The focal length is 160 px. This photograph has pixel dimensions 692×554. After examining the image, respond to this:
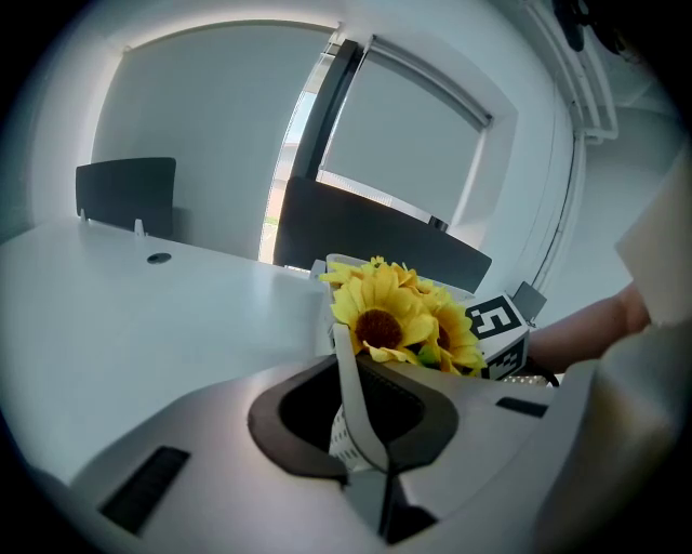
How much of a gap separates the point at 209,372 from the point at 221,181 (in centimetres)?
60.7

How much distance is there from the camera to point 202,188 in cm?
43.9

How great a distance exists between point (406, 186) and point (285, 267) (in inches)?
23.23

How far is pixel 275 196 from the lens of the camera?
54.5cm

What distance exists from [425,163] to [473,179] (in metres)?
0.30

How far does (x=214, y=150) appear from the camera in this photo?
0.39m

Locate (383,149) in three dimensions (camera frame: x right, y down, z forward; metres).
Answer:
(0.150, -0.505, 0.545)

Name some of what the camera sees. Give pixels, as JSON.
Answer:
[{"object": "basket wall", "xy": [349, 382]}]

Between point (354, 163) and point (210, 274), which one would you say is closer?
point (210, 274)

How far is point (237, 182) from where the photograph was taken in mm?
462

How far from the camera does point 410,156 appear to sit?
56.9 centimetres

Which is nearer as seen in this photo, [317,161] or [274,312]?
[274,312]

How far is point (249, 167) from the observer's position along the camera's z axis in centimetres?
44.9

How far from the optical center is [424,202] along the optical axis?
2.211 ft

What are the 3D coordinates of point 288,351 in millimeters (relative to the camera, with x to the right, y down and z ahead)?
(-88, 114, 231)

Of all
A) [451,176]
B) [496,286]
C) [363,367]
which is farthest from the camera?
[496,286]

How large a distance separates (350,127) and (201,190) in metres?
0.60

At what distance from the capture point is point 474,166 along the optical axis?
612mm
